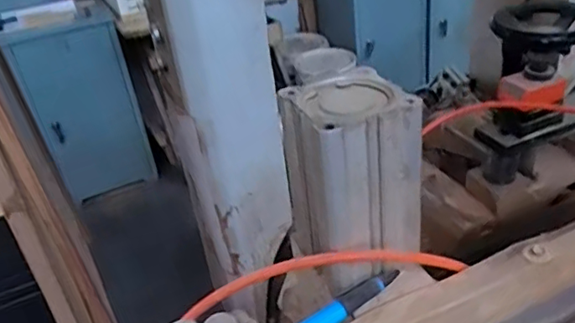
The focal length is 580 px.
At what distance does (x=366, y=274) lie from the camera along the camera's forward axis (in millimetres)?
365

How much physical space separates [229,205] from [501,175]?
44.1 cm

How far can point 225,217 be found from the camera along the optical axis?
3.255 feet

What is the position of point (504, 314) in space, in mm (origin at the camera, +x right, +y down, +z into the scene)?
(135, 95, 353)

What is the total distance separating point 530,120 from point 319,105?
0.469 m

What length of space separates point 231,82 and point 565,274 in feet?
1.840

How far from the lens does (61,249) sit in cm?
64.9

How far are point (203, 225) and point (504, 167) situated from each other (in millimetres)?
523

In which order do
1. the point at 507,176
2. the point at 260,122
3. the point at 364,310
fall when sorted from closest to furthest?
the point at 364,310, the point at 507,176, the point at 260,122

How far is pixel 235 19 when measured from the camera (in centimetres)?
77.4

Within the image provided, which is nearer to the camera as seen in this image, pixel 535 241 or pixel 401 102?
pixel 401 102

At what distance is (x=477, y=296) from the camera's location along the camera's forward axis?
35.4cm

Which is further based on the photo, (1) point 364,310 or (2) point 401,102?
(1) point 364,310

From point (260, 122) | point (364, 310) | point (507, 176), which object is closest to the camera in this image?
point (364, 310)

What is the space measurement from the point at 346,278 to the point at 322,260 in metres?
0.030

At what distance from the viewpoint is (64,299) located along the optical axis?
675 millimetres

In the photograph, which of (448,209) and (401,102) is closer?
(401,102)

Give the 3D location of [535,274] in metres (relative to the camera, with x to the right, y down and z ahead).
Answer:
(0.162, 0.074, 0.370)

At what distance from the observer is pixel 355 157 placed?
1.059 feet

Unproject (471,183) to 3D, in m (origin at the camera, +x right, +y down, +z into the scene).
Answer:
(0.253, 0.030, 0.786)

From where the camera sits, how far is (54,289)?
660mm

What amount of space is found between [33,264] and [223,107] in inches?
13.74

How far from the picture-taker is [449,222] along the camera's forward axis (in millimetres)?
796
